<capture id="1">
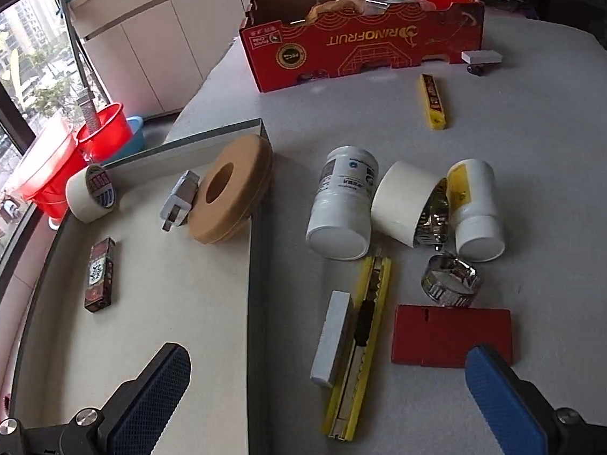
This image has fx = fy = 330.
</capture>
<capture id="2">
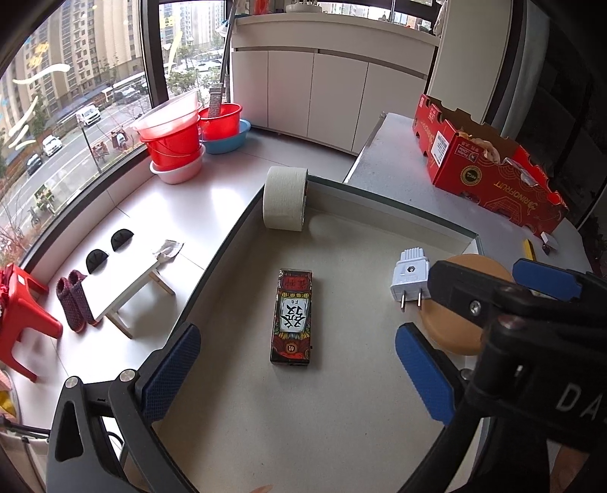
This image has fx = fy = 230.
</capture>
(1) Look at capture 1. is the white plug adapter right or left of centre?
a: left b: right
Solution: a
